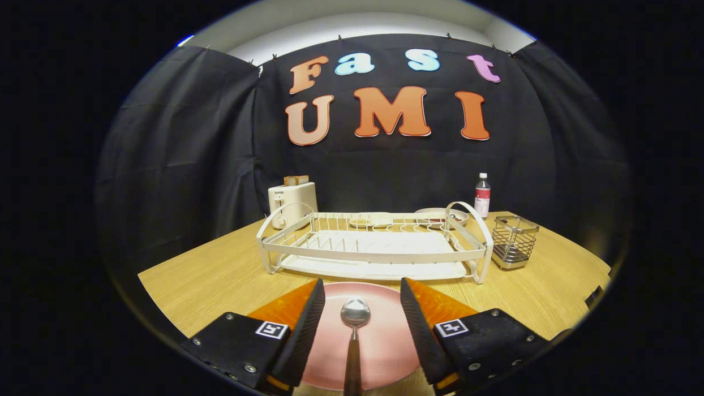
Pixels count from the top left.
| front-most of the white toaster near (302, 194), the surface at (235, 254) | The surface at (235, 254) |
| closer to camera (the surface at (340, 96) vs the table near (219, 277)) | The table near (219, 277) |
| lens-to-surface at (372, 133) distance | 77.7 centimeters |
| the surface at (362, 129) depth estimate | 78.7 centimeters |
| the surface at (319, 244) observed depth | 43.8 centimeters |
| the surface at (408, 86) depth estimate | 69.8 centimeters |
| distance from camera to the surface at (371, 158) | 79.4 centimeters |
